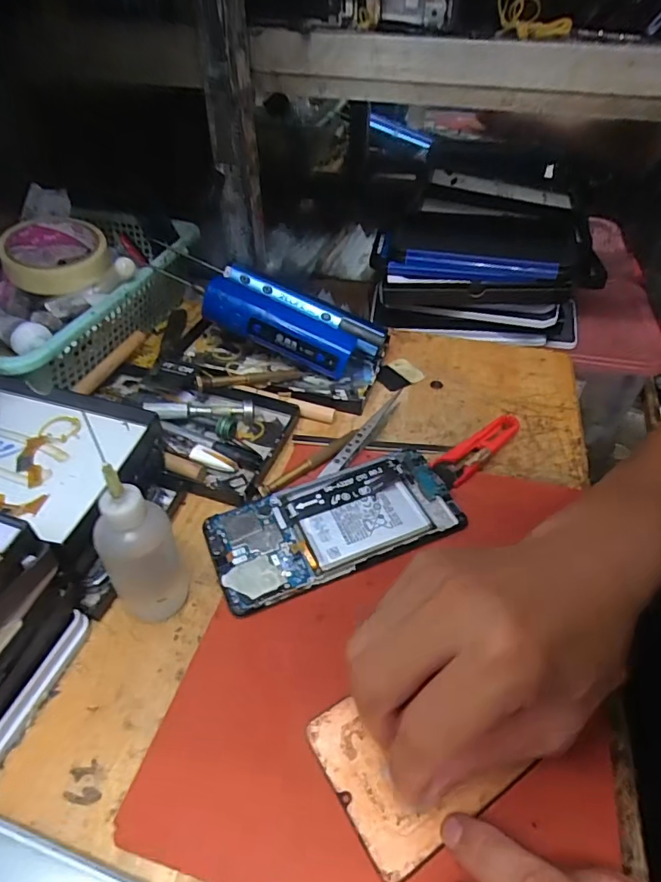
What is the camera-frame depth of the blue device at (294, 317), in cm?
45.0
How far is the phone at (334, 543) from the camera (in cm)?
32.1
